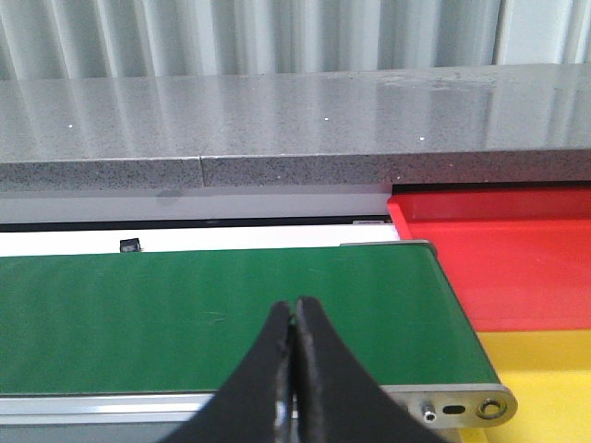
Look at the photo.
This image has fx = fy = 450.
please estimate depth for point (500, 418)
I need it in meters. It's roughly 0.244 m from the lens.
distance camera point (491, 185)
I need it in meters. That's 0.530 m.
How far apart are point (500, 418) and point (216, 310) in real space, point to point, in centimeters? Estimated: 18.0 cm.
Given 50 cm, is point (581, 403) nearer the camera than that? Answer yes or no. yes
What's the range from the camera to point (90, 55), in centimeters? Point (90, 55) sits about 111.5 cm away.
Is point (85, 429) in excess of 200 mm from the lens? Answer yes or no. yes
